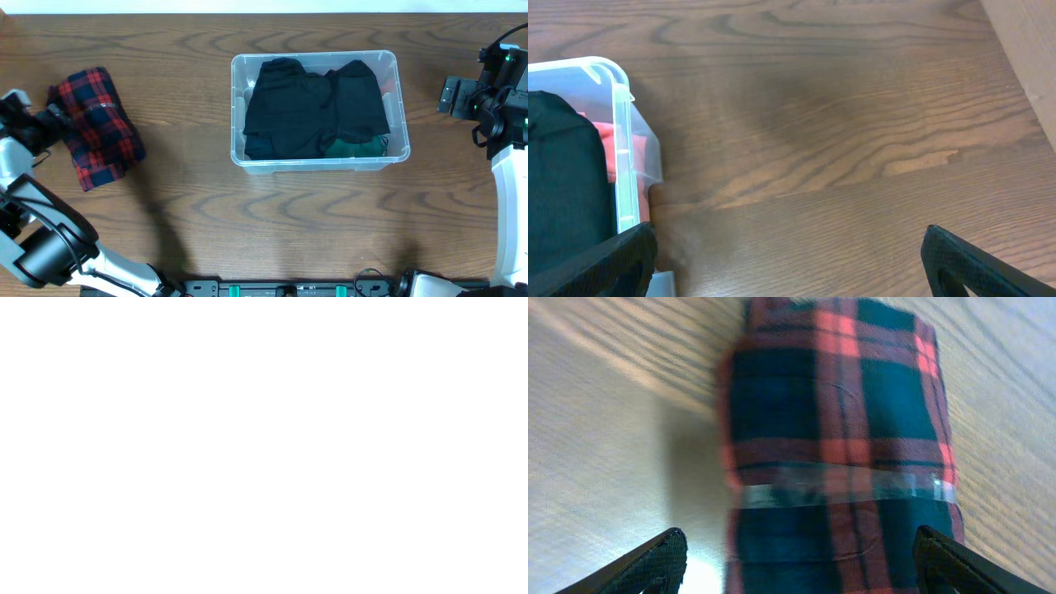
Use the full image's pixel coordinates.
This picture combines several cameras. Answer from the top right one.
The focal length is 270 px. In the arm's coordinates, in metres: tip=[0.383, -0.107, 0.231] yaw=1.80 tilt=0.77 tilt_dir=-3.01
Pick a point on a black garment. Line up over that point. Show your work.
Black garment: pixel (561, 182)
Spot straight below the gripper: (770, 243)
Error right in the image ≈ -0.176 m
Error up in the image ≈ 0.045 m
Image right, in the arm's axes = (cos(yaw), sin(yaw)) = (cos(1.80), sin(1.80)) = (-0.227, 0.974)
Image up, in the arm's axes = (-sin(yaw), cos(yaw)) = (-0.974, -0.227)
Move = error right * image right + error up * image up = -0.176 * (-0.227, 0.974) + 0.045 * (-0.974, -0.227) = (-0.004, -0.182) m
Target = tip + move = (0.383, -0.107) + (-0.004, -0.182) = (0.379, -0.289) m
Length of the move = sqrt((-0.004)^2 + (-0.182)^2) = 0.182 m
Lined up before the move (within 0.02 m)? 0.182 >= 0.02, so no
